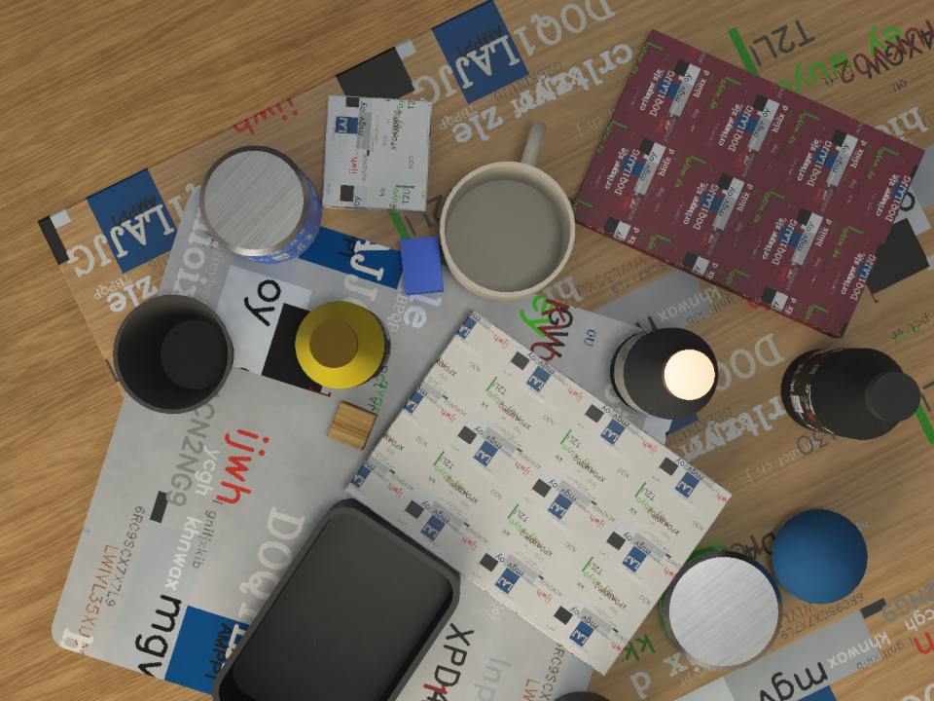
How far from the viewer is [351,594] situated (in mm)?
1340

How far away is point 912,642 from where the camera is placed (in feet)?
4.41

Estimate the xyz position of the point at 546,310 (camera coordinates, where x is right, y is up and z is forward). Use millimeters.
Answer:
(57, 29, 1344)

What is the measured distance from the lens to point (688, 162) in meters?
1.32

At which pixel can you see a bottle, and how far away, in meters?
(848, 392), 1.169 meters

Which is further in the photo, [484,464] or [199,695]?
[199,695]

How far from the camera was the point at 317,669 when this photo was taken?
52.75 inches

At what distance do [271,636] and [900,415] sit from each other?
49.0 cm

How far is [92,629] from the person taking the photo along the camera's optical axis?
4.406 ft

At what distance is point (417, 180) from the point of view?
4.318 ft

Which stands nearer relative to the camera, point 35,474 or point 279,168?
point 279,168

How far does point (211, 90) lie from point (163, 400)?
80.0cm

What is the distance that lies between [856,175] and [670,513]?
0.27m

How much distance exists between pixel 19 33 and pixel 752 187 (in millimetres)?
994

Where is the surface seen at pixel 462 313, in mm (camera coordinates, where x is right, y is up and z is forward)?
(-3, 26, 1344)

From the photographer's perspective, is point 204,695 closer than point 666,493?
No

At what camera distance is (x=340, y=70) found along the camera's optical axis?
200.1 cm

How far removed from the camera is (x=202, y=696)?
78.64 inches
